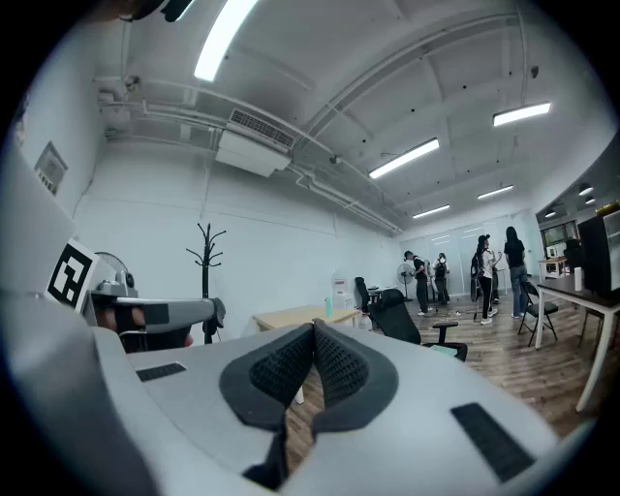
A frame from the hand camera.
Compute the depth of the point at [230, 248] in camera coordinates.
Options: 1.94 m | 0.89 m
=> 1.94 m
How far back from the lens is the point at [408, 321]?
Options: 1.21 m | 0.85 m
=> 1.21 m
How far away from the viewer does the point at [253, 181] sit?
Options: 3.62 m | 2.40 m | 8.25 m | 5.47 m
=> 2.40 m
the depth at the point at [430, 154]?
Options: 3.98 m | 2.62 m
=> 2.62 m
Which is the more faraway one, the point at [176, 201] or the point at [423, 194]?
Options: the point at [176, 201] | the point at [423, 194]
=> the point at [423, 194]
Distance of the point at [333, 181] from the lens?
Options: 2.21 m | 3.36 m | 5.11 m
=> 3.36 m
